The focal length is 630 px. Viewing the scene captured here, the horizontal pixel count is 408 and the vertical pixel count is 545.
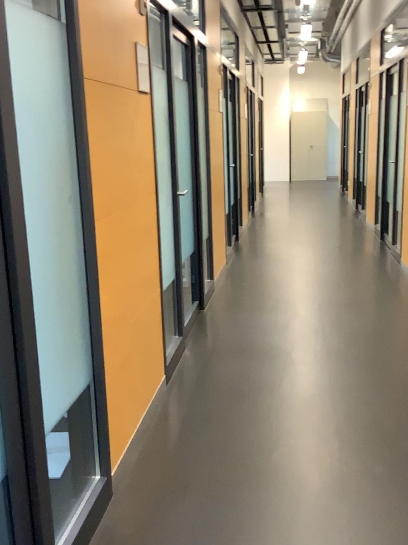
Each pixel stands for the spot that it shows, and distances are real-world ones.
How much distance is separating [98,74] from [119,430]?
4.56 ft

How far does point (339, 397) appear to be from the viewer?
131 inches

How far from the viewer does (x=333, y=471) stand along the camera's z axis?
260 centimetres

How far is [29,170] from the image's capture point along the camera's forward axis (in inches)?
69.7

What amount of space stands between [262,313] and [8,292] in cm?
340

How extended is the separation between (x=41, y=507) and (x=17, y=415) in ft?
1.00

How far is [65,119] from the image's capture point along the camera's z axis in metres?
2.14

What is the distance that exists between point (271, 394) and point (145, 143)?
4.86 ft

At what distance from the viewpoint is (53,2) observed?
2083 millimetres

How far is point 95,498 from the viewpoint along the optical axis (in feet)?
7.67

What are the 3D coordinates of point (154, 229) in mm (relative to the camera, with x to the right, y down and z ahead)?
(-249, -216, 3233)

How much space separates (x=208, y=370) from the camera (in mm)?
3826

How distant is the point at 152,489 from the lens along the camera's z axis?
8.35 ft

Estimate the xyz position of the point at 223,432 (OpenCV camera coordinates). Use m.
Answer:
(0.09, 0.76, 2.99)

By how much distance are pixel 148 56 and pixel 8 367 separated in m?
2.06

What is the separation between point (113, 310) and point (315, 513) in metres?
1.08

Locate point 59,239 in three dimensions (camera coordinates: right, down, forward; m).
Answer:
(-0.47, -0.11, 2.08)

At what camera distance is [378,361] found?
12.5ft
